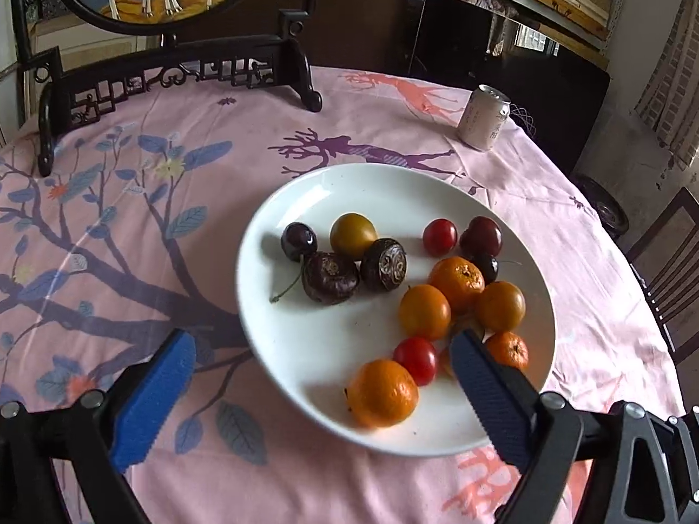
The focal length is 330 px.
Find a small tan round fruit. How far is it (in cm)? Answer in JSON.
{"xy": [353, 232], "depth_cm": 24.3}
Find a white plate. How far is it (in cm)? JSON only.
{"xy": [310, 347], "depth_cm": 21.0}
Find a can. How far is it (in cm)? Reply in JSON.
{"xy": [488, 107], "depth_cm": 40.6}
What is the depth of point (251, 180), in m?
0.316
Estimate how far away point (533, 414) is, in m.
0.061
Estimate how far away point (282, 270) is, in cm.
24.2
